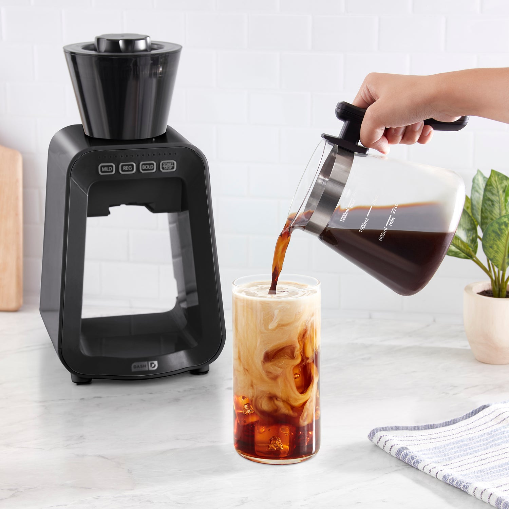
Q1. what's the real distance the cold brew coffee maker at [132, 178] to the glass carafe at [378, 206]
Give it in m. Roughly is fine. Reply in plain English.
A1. Roughly 0.28 metres.

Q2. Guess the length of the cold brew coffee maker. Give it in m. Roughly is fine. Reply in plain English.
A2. Estimated 0.35 metres.

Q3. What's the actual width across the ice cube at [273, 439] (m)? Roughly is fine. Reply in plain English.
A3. About 0.03 metres across.

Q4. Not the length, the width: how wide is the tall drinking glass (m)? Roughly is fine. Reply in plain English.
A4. 0.07 metres wide.

